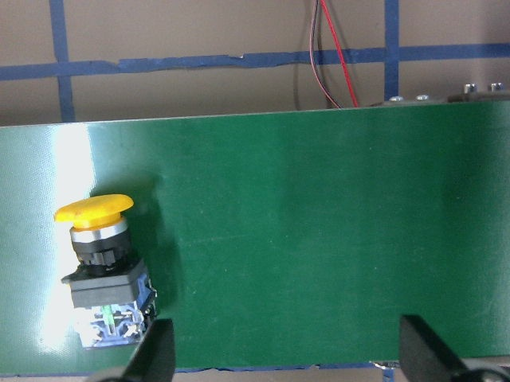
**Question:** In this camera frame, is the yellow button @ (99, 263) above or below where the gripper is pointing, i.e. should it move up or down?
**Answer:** Up

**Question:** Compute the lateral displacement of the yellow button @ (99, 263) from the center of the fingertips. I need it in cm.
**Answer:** Left: 9.3 centimetres

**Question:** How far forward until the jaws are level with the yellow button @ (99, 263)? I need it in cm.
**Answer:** 3.3 centimetres

